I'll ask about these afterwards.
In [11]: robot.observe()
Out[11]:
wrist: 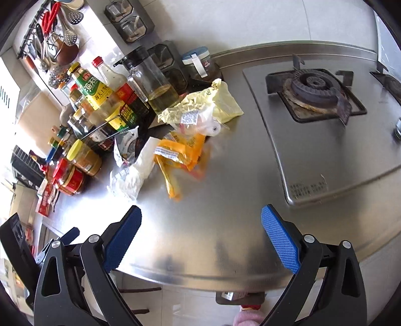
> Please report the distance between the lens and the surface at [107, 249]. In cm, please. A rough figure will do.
6
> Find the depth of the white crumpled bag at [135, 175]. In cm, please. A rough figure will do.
26
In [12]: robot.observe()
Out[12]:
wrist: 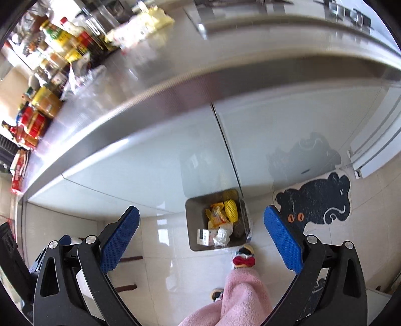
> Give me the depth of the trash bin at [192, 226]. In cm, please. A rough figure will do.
52
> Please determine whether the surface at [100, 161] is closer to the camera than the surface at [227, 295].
Yes.
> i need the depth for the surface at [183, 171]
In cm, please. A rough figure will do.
33
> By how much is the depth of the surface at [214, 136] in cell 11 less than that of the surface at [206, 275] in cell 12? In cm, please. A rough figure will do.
44
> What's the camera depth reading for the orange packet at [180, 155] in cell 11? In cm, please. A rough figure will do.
24
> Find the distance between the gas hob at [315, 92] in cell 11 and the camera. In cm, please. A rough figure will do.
20
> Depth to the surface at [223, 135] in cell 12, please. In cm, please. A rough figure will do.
23
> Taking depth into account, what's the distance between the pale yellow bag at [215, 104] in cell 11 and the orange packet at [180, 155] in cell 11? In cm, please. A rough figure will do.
11
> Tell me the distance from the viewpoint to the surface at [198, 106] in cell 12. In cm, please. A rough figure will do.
13
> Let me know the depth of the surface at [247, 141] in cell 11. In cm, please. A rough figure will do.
24
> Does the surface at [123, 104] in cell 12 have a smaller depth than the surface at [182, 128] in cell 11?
Yes.
